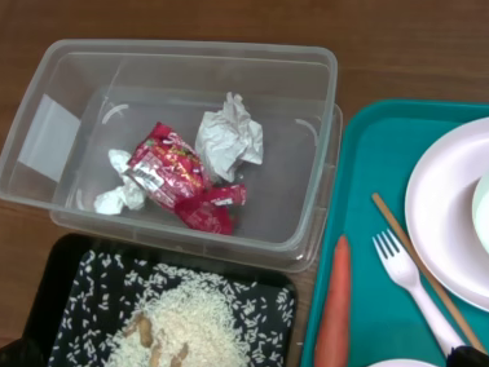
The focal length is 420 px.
Teleop check — nudging the hand 10 inches forward, would it still be short of the plate located at (472, 147)?
[A] No [B] Yes
[B]
Where does the plate located at (472, 147) sit laterally compared with the fingertips?
[A] 8.5 inches to the left [B] 8.5 inches to the right
[B]
Tell me whether the white fork located at (397, 264) is left or right of the end effector.
[A] left [B] right
[B]
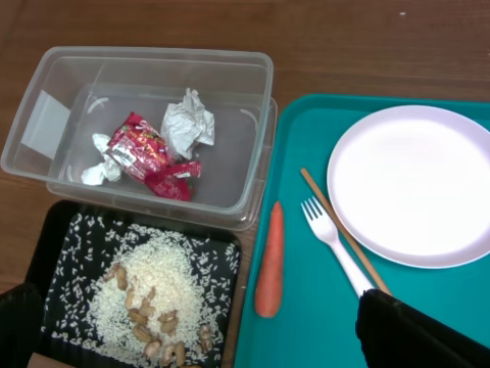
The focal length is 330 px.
Teleop check — nudging the hand 10 inches forward, would it still be short of the teal tray located at (471, 295)?
[A] No [B] Yes
[A]
Where does the teal tray located at (471, 295) sit laterally compared with the fingertips?
[A] 10.8 inches to the right [B] 10.8 inches to the left
[A]
Tell me whether the red wrapper located at (137, 149) is left or right of the end effector.
[A] right [B] left
[B]
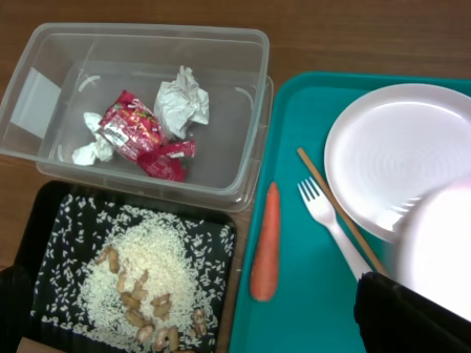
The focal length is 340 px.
Teleop check — nudging the hand 8 inches forward, would it still be short of the plate located at (416, 132)?
[A] No [B] Yes
[B]
Where does the black tray located at (58, 337) sit laterally compared with the fingertips?
[A] 6.7 inches to the right [B] 6.7 inches to the left
[B]
Tell me whether the white fork located at (318, 205) is left or right of the end effector.
[A] right [B] left
[A]
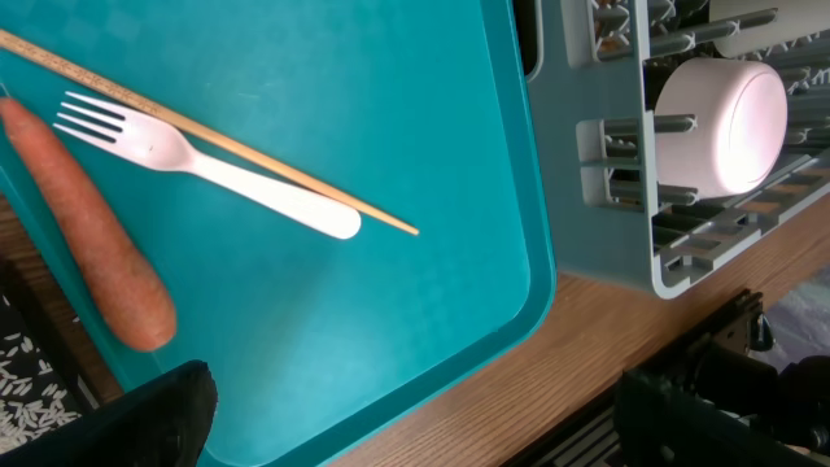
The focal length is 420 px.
Teleop check — nudging the hand 3.4 inches forward, would it still be short of the teal tray located at (367, 88)?
[A] Yes [B] No
[A]
Where does the carrot located at (131, 297) sit laterally compared with the fingertips?
[A] 5.5 inches to the right [B] 5.5 inches to the left
[B]
Tell me whether the chopstick located at (21, 47) is left or right of the end effector.
[A] right [B] left
[B]
